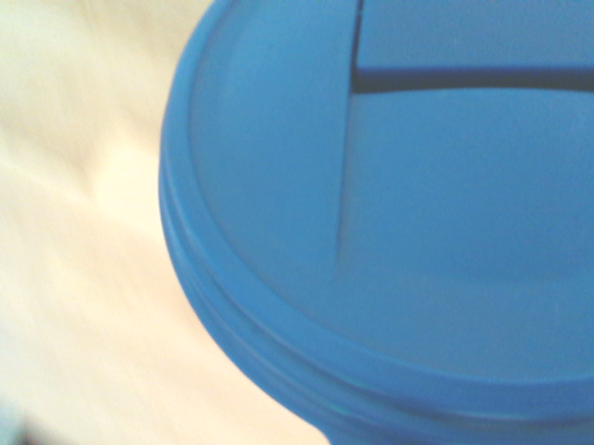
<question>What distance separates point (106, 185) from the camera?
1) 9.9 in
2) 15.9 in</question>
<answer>2</answer>
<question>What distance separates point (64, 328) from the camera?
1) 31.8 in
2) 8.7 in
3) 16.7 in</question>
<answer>3</answer>
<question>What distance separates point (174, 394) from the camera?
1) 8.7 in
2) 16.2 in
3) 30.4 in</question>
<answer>2</answer>
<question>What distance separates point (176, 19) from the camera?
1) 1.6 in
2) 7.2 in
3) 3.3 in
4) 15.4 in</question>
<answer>4</answer>
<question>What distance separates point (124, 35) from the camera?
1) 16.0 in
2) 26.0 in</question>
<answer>1</answer>
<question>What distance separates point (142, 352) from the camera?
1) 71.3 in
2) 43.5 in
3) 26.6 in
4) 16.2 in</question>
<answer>4</answer>
